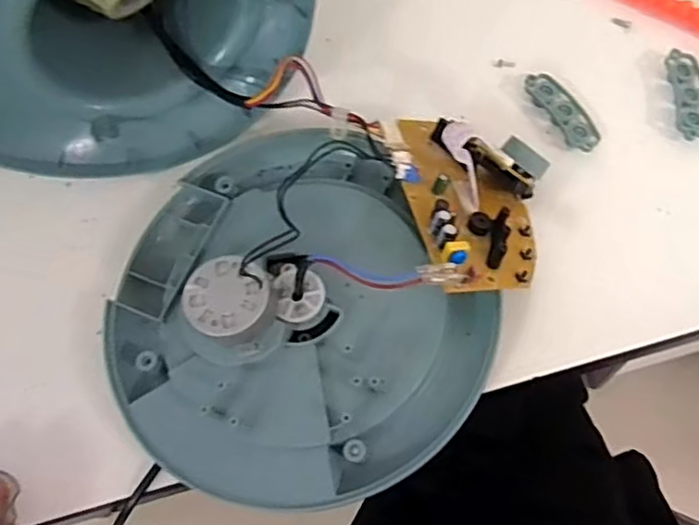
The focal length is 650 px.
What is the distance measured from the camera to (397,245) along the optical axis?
0.429 m

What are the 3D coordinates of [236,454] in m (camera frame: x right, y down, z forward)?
(-0.064, 0.111, 0.381)

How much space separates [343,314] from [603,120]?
0.227 meters

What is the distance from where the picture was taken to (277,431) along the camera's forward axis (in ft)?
1.231

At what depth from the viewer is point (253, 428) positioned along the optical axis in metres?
0.376

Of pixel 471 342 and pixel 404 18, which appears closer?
pixel 471 342

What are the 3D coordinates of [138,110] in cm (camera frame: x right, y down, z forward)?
(-14.4, -10.4, 47.6)

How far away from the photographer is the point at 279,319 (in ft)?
1.290

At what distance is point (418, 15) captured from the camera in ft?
1.660

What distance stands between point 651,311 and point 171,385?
298 millimetres

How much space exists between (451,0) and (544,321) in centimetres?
26.6

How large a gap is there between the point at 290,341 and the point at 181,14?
24.9 cm

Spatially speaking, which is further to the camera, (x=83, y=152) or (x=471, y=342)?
(x=83, y=152)

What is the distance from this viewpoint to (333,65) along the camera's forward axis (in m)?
0.494

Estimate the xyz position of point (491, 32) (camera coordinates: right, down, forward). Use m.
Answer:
(0.108, -0.173, 0.490)

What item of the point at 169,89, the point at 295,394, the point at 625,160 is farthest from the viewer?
the point at 169,89

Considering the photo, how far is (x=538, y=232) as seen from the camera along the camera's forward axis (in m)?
0.413

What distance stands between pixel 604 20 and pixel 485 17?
8.8 centimetres

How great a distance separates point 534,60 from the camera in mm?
470

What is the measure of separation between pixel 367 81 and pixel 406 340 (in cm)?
20.9

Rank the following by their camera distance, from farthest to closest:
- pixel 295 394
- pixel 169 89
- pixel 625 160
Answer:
pixel 169 89 → pixel 625 160 → pixel 295 394

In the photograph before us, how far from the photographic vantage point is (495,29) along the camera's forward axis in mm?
491

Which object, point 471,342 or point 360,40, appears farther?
point 360,40
